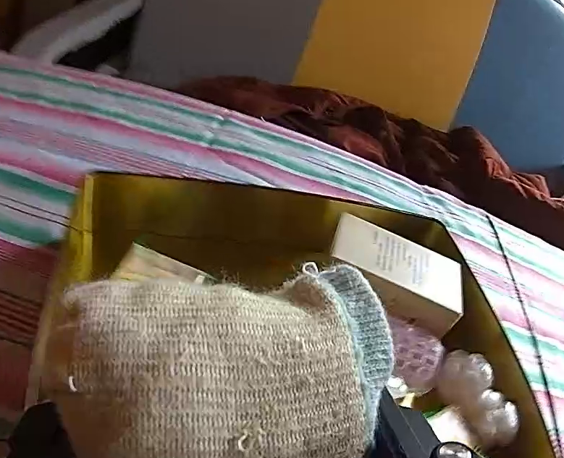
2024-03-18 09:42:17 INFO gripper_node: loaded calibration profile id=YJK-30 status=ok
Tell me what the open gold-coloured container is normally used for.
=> It is normally used for storing and holding small items together.
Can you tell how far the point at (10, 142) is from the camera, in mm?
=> 331 mm.
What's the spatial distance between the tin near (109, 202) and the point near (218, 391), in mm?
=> 221 mm.
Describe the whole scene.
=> An open gold-coloured container sits on a striped cloth, holding a small pale box, some clear rounded objects and a few other items. A beige and grey knitted item is held up close to the camera, in front of the container. Behind it are some crumpled reddish-brown fabric and a backdrop with grey, yellow and blue sections.
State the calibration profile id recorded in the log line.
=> The calibration profile id is YJK-30.
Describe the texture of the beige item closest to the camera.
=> It has a ribbed, knitted texture with fuzzy edges and a few loose threads.
